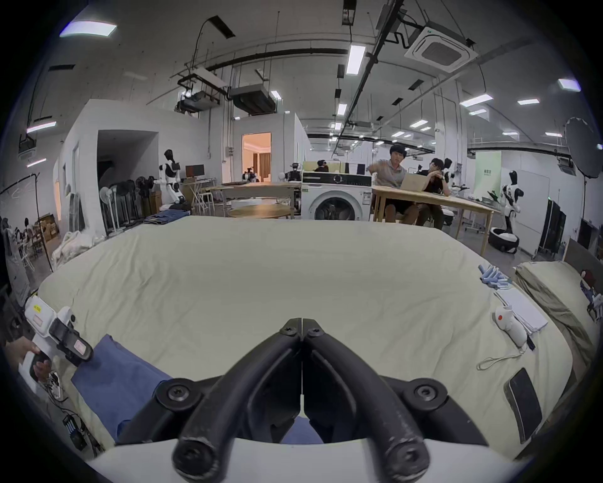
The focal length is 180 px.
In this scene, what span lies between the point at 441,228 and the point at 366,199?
138.8 cm

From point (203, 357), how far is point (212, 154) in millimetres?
6579

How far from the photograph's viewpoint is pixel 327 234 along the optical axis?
30.55 inches

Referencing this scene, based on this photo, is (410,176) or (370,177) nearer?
(370,177)

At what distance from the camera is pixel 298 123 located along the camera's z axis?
5.865 meters

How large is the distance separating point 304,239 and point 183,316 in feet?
1.711

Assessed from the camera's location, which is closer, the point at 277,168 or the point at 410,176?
the point at 410,176

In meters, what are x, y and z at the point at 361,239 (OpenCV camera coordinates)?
(0.249, -0.008, 0.719)

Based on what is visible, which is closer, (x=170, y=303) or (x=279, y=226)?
(x=170, y=303)

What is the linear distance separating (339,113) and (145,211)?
752.8 centimetres

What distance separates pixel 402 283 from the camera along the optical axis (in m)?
0.416

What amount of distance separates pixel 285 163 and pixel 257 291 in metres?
6.230

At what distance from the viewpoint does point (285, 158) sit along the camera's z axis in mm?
5851

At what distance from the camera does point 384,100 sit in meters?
6.208

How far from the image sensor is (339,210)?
4.860ft

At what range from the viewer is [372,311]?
0.328m

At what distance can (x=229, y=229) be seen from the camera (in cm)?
82.3

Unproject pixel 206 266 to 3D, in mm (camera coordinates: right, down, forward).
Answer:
(-282, 73, 483)

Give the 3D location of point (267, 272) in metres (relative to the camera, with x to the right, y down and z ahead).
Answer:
(-0.092, 0.084, 0.469)

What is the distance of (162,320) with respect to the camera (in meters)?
0.266

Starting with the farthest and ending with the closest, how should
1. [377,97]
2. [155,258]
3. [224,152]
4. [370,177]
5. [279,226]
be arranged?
[377,97], [224,152], [370,177], [279,226], [155,258]

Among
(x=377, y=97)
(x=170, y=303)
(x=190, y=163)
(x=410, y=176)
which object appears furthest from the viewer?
(x=377, y=97)

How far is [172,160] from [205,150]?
2.756m
